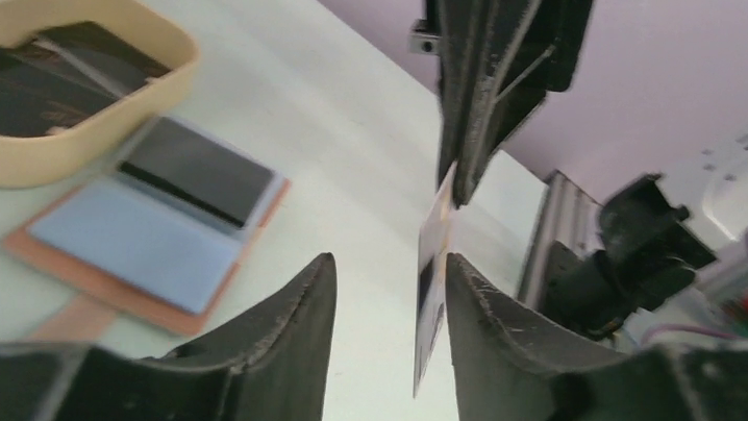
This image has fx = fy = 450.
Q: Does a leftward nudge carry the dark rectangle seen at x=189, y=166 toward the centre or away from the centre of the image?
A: away from the centre
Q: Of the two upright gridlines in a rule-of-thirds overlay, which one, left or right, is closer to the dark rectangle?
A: left
